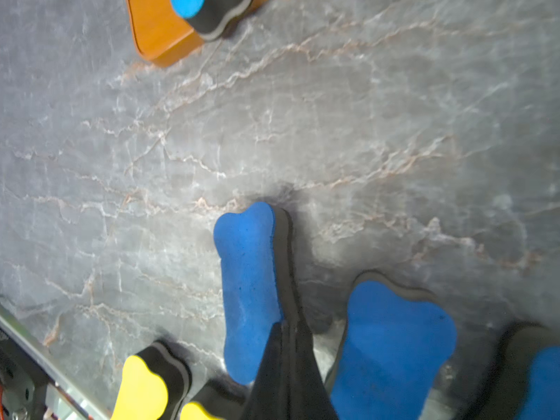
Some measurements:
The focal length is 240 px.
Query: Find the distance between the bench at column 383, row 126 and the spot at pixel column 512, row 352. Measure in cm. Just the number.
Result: 9.5
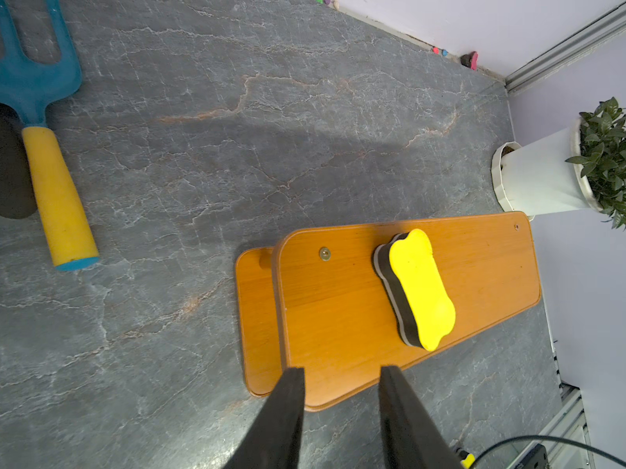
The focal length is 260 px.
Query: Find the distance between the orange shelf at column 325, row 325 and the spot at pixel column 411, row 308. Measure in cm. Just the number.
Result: 5.5
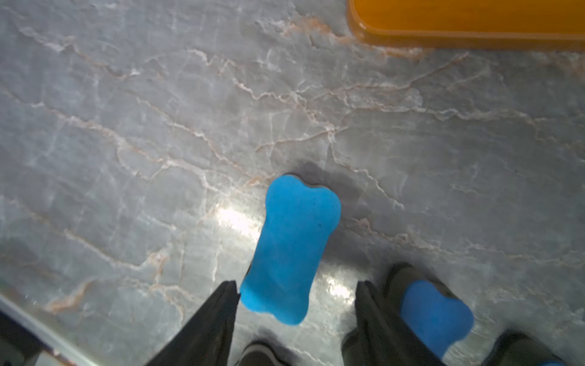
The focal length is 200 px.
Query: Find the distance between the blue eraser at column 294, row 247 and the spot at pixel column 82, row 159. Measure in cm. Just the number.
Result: 14.7
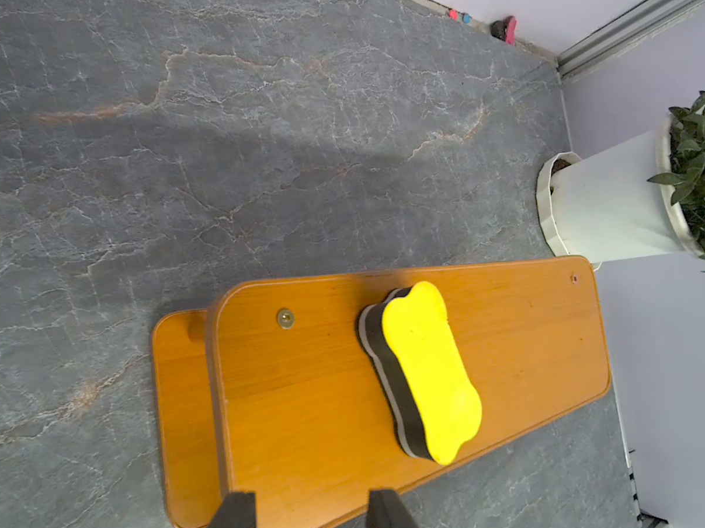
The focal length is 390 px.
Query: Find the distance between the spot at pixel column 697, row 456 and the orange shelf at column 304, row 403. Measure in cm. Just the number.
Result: 73.3
